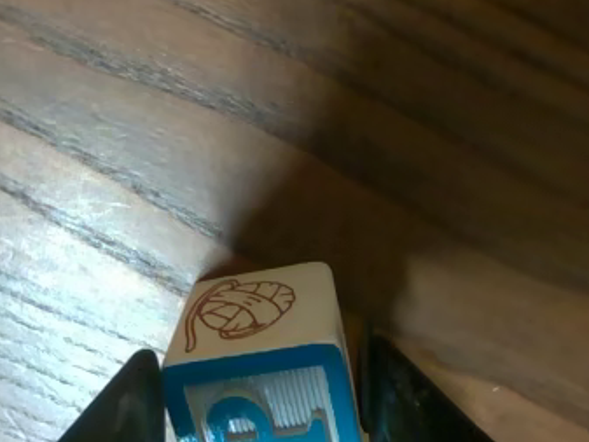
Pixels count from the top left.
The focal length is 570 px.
**Question:** I'd like the distance from the camera to the spot at 67,386. Use cm. Just the number.
**Answer:** 12.7

**Question:** I'd like the distance from the camera to the spot at 429,348. Use cm. Just the number.
**Answer:** 12.3

**Question:** I'd like the distance from the camera to the spot at 399,35. Use cm. Just the number.
**Answer:** 10.1

